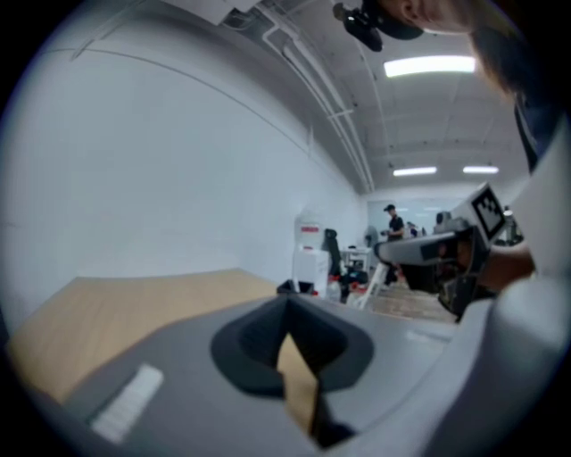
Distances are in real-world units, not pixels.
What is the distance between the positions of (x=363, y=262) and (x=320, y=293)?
4.679 feet

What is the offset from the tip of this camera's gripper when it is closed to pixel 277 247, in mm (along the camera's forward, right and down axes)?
(1140, -95, 127)

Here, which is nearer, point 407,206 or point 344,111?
point 344,111

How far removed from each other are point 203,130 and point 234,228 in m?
0.712

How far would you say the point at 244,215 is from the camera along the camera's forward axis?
0.978 meters

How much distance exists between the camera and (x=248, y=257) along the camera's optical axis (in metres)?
1.006

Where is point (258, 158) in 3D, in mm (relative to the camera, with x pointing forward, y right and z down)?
(1064, -240, -602)

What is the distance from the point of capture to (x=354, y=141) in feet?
7.055

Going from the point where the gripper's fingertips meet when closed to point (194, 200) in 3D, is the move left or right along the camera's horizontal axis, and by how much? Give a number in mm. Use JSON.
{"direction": "left", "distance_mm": 552}

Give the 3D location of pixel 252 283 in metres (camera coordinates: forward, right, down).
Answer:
(0.658, -0.173, 0.285)

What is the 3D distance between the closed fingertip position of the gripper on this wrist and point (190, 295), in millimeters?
534

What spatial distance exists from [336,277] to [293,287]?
135.2 cm

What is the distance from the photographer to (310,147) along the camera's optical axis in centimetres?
172.2

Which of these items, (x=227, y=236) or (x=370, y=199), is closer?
(x=227, y=236)

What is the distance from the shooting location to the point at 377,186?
13.068ft

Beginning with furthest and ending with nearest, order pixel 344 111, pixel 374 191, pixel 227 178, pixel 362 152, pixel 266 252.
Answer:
pixel 374 191 > pixel 362 152 > pixel 344 111 > pixel 266 252 > pixel 227 178

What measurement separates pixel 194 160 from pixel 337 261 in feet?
6.748

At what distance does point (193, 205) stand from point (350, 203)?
351.3 centimetres

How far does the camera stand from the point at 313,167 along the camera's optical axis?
1805mm

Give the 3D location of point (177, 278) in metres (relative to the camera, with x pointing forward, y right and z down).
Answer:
(0.570, -0.567, 0.260)

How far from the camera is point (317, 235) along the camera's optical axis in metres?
1.356

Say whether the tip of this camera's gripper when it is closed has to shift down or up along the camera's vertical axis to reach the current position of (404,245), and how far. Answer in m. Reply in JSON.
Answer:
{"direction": "up", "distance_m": 0.033}

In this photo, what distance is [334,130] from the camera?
8.072ft

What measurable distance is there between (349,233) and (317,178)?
2.001 meters

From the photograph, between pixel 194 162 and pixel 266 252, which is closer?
pixel 194 162

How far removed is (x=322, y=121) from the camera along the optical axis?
221.4 centimetres

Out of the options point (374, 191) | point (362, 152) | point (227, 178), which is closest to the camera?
point (227, 178)
